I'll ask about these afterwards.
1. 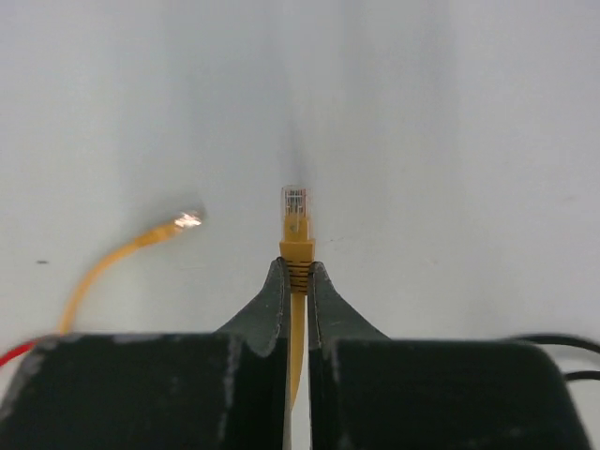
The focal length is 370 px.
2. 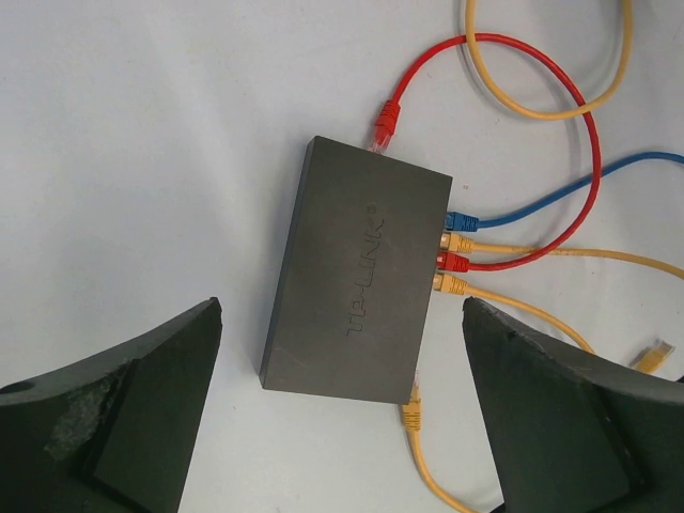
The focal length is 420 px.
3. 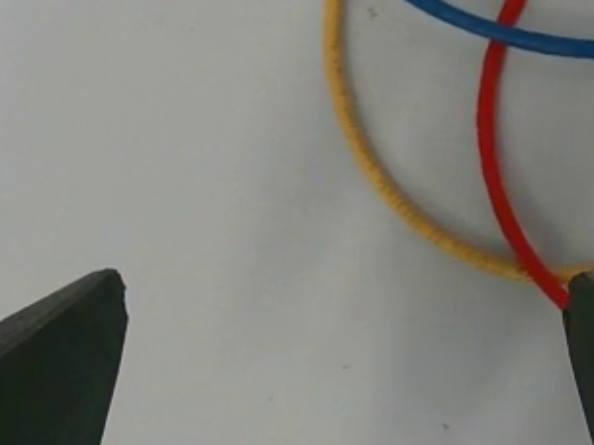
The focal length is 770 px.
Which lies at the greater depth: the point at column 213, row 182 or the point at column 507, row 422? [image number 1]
The point at column 213, row 182.
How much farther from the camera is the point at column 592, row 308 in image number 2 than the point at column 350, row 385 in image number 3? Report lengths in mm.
88 mm.
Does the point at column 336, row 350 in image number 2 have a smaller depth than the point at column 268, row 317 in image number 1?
No.
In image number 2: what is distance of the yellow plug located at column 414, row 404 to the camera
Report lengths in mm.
Approx. 292 mm.
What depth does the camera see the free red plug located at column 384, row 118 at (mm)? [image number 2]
Approx. 282 mm.
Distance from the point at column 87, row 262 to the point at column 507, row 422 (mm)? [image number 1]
Approx. 265 mm.
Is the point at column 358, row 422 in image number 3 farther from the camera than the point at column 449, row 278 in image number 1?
Yes.
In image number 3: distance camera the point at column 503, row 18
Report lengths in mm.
Approx. 243 mm.
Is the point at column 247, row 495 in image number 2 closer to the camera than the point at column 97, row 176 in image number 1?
No.
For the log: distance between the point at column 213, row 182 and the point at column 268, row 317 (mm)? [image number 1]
Approx. 155 mm.
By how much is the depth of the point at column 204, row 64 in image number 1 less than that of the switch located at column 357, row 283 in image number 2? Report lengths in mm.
44 mm.
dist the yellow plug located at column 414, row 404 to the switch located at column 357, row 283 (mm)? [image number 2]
Approx. 100 mm.
